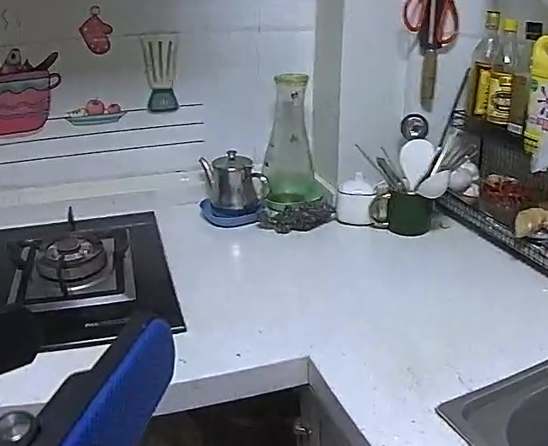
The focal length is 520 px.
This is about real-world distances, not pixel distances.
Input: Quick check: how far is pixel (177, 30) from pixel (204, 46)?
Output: 0.062 m
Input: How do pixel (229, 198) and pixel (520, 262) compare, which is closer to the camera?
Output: Pixel (520, 262)
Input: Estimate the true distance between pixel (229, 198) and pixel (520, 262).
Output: 0.524 m
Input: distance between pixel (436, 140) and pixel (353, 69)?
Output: 0.223 m
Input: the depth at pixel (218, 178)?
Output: 0.934 m
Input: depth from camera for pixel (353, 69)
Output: 0.900 m
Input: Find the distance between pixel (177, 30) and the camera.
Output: 0.913 m
